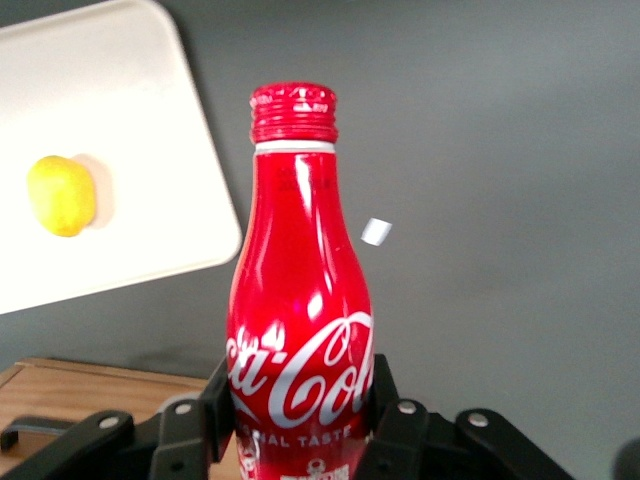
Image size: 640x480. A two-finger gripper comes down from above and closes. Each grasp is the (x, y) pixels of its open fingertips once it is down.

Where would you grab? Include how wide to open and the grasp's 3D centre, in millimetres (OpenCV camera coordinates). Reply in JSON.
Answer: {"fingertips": [[43, 152], [84, 235]], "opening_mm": 90, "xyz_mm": [-267, -46, 392]}

